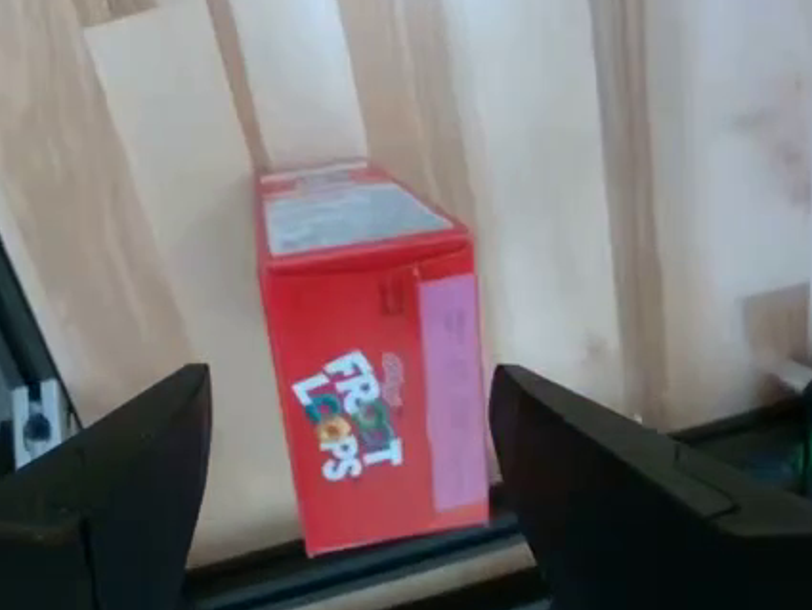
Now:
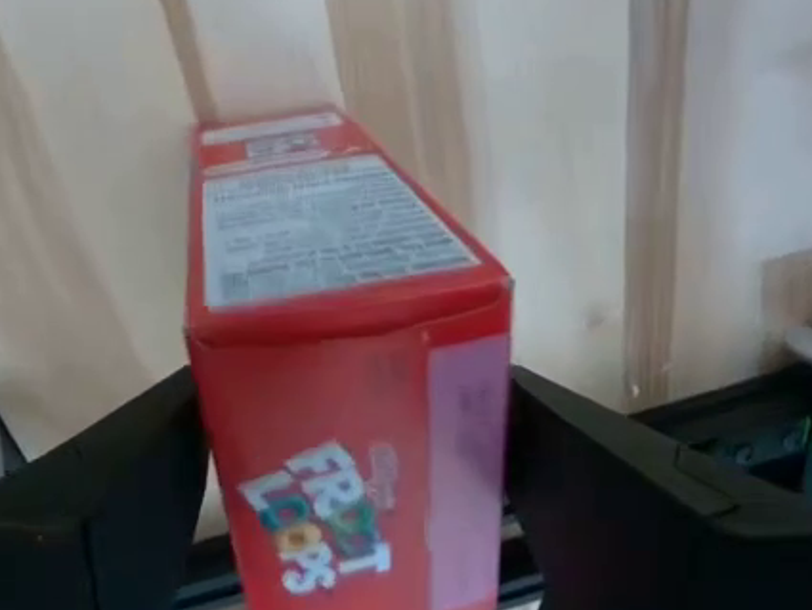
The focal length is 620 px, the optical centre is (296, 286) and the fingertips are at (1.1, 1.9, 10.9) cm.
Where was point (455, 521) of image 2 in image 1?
[447, 418]
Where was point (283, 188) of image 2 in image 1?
[323, 200]
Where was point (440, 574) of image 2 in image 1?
[439, 463]
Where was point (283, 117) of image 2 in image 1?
[323, 165]
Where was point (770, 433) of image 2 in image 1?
[767, 455]
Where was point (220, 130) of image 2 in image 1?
[275, 174]
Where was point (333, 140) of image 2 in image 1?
[360, 175]
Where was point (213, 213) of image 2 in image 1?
[272, 215]
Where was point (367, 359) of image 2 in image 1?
[377, 288]
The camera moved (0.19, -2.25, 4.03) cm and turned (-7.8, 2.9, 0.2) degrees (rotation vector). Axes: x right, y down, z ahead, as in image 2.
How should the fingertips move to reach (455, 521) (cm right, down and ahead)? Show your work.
Match in image 1: (447, 418)
Lens distortion: small
Without the rotation = (447, 418) rotated by (7.8, -2.9, -0.2) degrees = (412, 330)
Shift in y = 330 - 521 = -191 px
Pixels from centre = 330 - 286 = 44 px
Depth = (focal length × move down - pixels from centre × move ahead) / shift = (620 × (-2.25) - 44 × 4.03) / (-191) = (-1395 - 177.32) / (-191) = -1572.32 / (-191) = 8.2 cm
Right of the camera = (x - centre x) × depth / focal length = (455 - 296) × 8.2 / 620 = 2.1 cm
Down from the camera = (y - centre y) × depth / focal length = (521 - 286) × 8.2 / 620 = 3.1 cm
Offset = (right, down, depth) - fingertips = (2.1, 3.1, 8.2) - (1.1, 1.9, 10.9) = (1.0, 1.2, -2.7) cm
Between the fingers? maybe
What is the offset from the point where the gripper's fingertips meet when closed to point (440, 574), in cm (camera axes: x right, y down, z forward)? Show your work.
Match in image 1: (439, 463)
Lens distortion: small
Without the rotation = (439, 463) rotated by (7.8, -2.9, -0.2) degrees = (403, 373)
Shift in y = 373 - 574 = -201 px
Pixels from centre = 373 - 286 = 87 px
Depth = (focal length × move down - pixels from centre × move ahead) / shift = (620 × (-2.25) - 87 × 4.03) / (-201) = (-1395 - 350.61) / (-201) = -1745.61 / (-201) = 8.7 cm
Right of the camera = (x - centre x) × depth / focal length = (440 - 296) × 8.7 / 620 = 2.0 cm
Down from the camera = (y - centre y) × depth / focal length = (574 - 286) × 8.7 / 620 = 4.0 cm
Offset = (right, down, depth) - fingertips = (2.0, 4.0, 8.7) - (1.1, 1.9, 10.9) = (0.9, 2.1, -2.2) cm
Between the fingers? maybe
